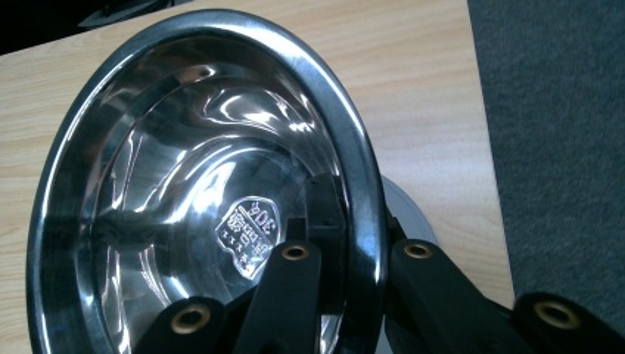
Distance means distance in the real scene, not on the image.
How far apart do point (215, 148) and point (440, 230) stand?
0.137 metres

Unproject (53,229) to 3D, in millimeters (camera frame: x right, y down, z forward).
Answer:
(-119, 24, 147)

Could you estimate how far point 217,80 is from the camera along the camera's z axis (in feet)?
0.471

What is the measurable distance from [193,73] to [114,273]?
0.357ft

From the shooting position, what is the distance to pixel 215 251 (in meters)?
0.164

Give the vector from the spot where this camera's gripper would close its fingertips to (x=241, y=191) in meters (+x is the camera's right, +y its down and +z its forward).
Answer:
(-0.045, -0.001, 0.053)

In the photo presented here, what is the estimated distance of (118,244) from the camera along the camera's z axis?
16.5 cm

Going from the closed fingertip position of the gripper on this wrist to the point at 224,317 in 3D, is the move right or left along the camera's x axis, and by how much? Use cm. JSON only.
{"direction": "left", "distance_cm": 2.5}

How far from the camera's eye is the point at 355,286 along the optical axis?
75 mm

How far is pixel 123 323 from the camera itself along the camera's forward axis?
15.3 cm

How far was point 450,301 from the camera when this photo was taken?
2.25 inches

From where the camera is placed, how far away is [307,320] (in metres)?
0.053

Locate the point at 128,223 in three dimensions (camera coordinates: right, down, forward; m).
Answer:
(-0.096, 0.024, 0.167)

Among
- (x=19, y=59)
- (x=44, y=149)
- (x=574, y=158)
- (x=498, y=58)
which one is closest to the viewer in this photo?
(x=44, y=149)

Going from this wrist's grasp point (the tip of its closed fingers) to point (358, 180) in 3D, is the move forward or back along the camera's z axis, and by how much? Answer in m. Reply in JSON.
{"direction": "back", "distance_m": 0.034}

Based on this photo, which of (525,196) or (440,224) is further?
(525,196)

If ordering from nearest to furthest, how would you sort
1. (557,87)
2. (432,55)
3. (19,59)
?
(432,55), (19,59), (557,87)

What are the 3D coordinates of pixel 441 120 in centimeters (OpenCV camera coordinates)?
(8.7, -3.9, 21.3)

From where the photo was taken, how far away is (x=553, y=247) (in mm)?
737

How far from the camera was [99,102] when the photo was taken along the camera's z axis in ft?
0.461

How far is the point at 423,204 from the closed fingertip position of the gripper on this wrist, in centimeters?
10.5

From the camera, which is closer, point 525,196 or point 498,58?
point 525,196

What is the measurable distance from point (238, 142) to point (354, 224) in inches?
4.10

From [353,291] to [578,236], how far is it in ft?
2.941

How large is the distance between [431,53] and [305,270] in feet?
0.719

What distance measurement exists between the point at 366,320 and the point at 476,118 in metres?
0.178

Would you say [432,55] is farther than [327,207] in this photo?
Yes
